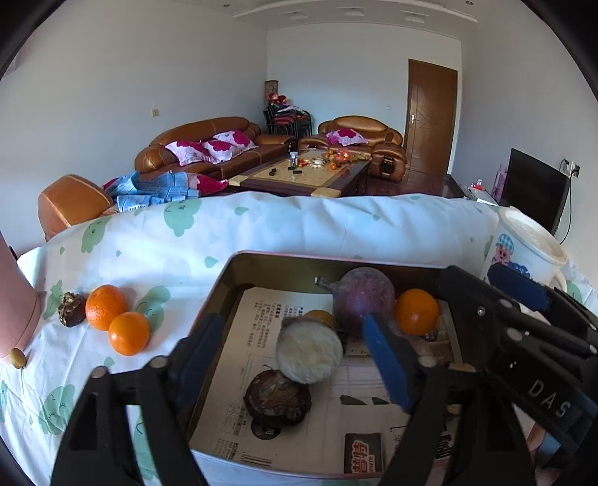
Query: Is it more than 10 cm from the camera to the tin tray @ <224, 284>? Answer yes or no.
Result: yes
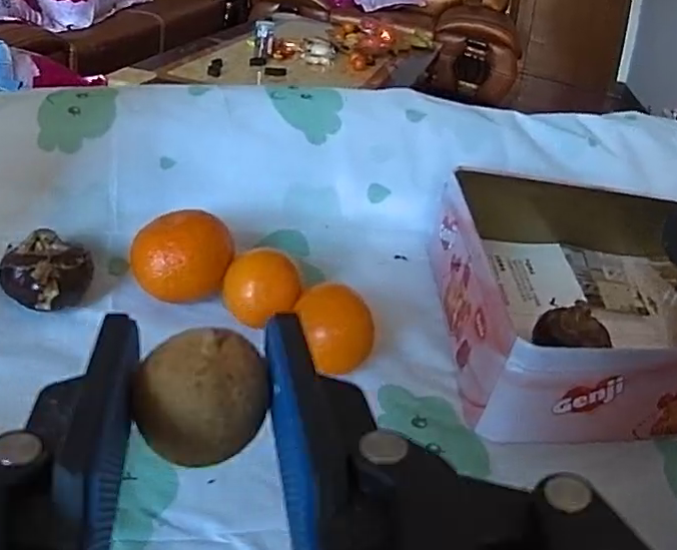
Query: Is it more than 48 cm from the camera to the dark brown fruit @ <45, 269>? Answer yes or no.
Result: no
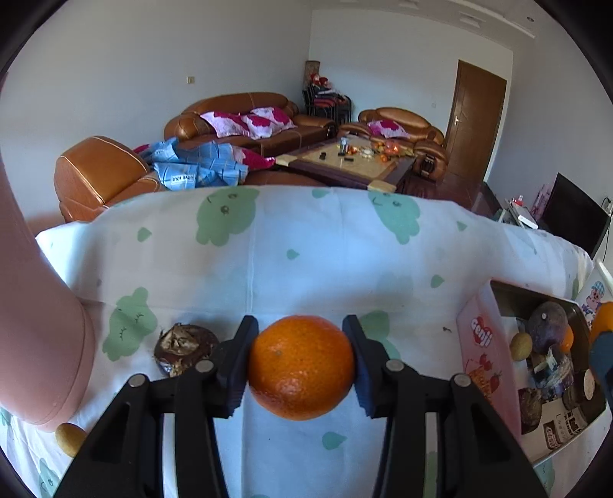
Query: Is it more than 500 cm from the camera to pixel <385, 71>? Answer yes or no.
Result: no
